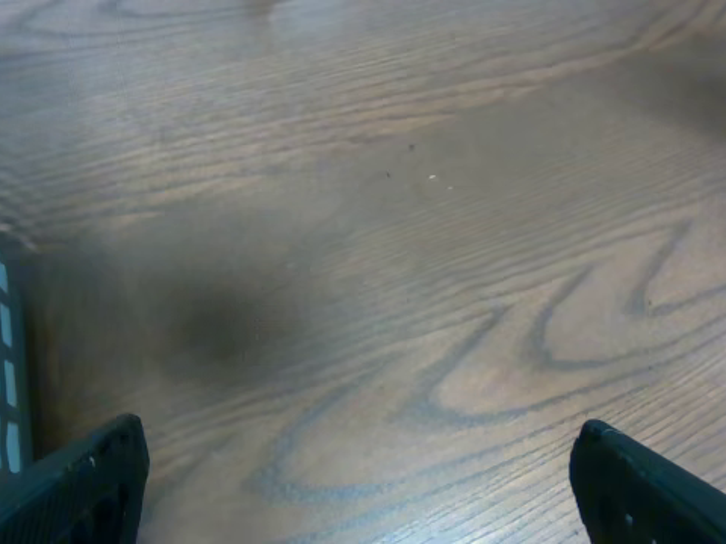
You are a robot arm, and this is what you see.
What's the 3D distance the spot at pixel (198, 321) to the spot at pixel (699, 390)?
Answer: 37.3cm
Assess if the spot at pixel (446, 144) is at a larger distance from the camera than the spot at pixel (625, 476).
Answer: yes
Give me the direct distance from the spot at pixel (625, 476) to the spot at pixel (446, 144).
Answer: 39.1cm
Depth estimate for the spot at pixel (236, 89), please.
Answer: 44.0cm
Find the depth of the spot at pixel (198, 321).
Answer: 34.4cm
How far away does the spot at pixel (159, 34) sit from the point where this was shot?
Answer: 46.0cm
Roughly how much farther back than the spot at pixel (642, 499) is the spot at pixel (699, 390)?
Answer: 29.3cm
